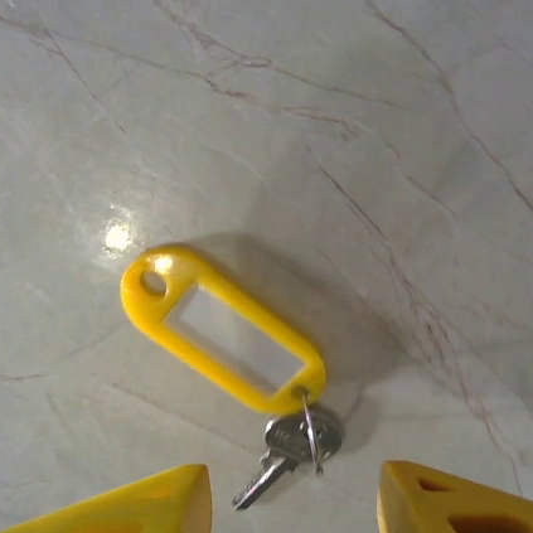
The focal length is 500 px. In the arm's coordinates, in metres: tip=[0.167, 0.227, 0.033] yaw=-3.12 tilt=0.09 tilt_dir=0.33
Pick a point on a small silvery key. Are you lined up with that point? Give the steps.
Small silvery key: at (289, 441)
Going straight down, the gripper lands at: (300, 411)
Error right in the image: about -0.002 m
Error up in the image: about -0.010 m
Image right, in the arm's axes = (cos(yaw), sin(yaw)) = (cos(-3.12), sin(-3.12)) = (-1.000, -0.022)
Image up, in the arm's axes = (-sin(yaw), cos(yaw)) = (0.022, -1.000)
Move = error right * image right + error up * image up = -0.002 * (-1.000, -0.022) + (-0.010) * (0.022, -1.000) = (0.002, 0.010) m
Goal = tip + move = (0.167, 0.227) + (0.002, 0.010) = (0.169, 0.237) m
Distance to move = sqrt(0.002^2 + 0.010^2) = 0.010 m
Lined up (within 0.02 m)? 0.010 < 0.02, so yes
